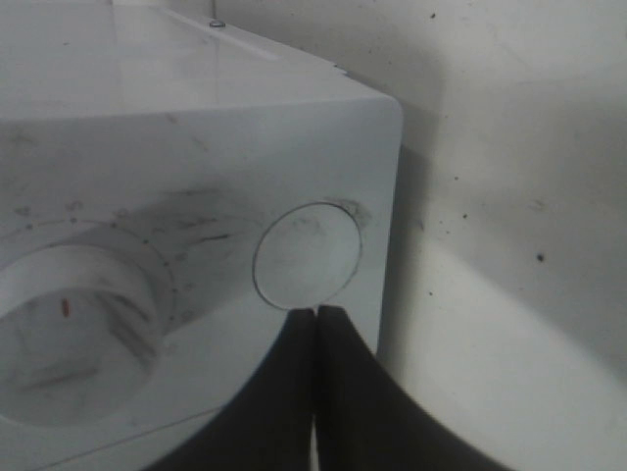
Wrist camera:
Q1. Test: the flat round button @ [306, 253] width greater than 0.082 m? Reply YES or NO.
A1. NO.

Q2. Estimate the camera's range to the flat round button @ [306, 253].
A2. Estimated at 0.141 m.

